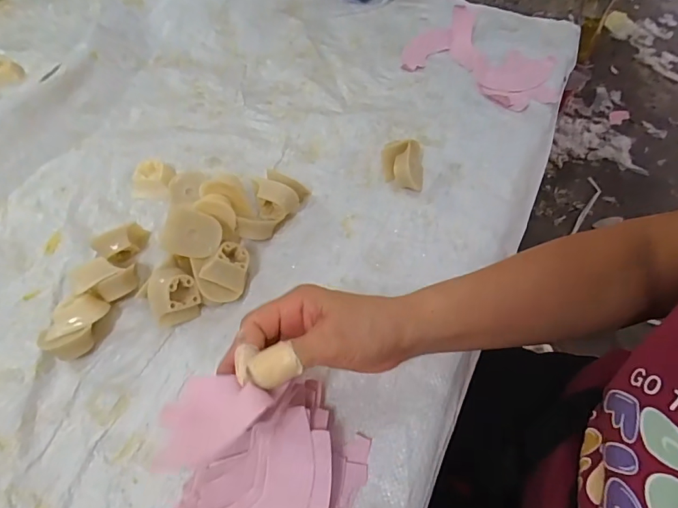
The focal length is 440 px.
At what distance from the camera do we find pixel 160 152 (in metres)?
0.528

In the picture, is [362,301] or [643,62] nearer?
[362,301]

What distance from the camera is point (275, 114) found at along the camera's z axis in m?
0.562

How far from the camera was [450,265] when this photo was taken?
440 mm

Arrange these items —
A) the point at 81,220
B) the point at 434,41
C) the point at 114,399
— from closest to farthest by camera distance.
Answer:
the point at 114,399 → the point at 81,220 → the point at 434,41

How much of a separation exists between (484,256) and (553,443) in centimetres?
18.0

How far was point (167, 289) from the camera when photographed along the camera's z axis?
389 mm

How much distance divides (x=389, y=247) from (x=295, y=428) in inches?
7.93

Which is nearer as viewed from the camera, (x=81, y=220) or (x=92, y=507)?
(x=92, y=507)

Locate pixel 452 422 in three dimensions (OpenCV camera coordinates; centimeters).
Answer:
(9.5, 14.1, 36.7)

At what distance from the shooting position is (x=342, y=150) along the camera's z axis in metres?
0.528

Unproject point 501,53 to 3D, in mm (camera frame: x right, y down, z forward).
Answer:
(228, -280, 607)

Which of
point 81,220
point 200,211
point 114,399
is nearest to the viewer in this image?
point 114,399

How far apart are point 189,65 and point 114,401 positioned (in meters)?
0.442

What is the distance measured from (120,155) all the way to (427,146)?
35.5 centimetres

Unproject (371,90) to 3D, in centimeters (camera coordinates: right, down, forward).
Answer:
(4.4, -21.6, 58.2)

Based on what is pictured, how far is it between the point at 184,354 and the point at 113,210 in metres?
0.193

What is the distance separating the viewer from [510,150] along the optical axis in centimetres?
51.4

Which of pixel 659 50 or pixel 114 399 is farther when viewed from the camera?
pixel 659 50

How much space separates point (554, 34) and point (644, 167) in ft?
3.377

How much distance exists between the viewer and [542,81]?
574 millimetres

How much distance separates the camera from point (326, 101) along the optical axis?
569 mm

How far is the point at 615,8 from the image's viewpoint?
185.5cm
